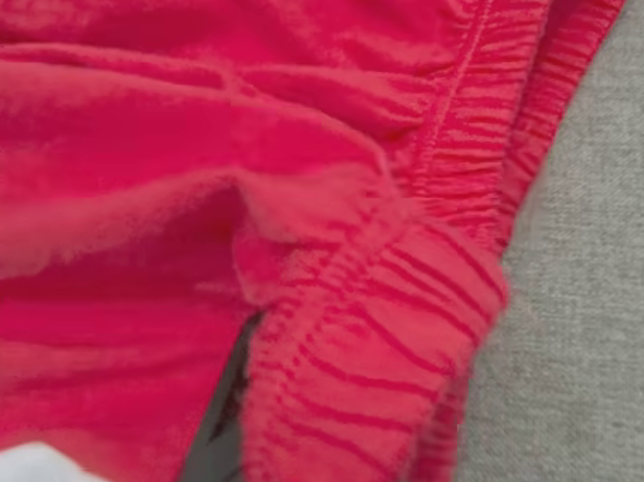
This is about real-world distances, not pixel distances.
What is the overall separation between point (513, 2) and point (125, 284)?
4.16 inches

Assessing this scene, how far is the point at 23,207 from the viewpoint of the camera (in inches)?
6.07

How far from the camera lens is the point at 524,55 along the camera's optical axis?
0.491ft

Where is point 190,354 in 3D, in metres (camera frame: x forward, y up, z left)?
(0.139, -0.023, 0.026)

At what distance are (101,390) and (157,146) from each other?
53 millimetres

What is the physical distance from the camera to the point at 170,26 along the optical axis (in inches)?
6.90

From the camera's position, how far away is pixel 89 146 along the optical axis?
154mm

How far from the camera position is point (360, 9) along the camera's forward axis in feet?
0.556

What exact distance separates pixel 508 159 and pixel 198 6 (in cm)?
8.6

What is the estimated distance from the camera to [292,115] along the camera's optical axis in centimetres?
14.2

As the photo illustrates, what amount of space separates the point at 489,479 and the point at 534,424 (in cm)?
1.3

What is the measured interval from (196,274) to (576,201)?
8.1 cm

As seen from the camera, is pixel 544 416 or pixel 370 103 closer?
pixel 544 416

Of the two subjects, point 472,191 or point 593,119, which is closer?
point 472,191

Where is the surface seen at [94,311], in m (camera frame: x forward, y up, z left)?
(0.149, -0.015, 0.049)

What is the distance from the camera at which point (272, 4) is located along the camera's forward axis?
16.9 cm

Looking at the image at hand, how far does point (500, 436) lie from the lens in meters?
0.127

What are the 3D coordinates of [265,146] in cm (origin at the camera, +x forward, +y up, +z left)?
(14.3, 2.0, 1.2)

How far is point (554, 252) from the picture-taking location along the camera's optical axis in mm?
145

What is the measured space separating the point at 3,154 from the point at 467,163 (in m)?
0.106
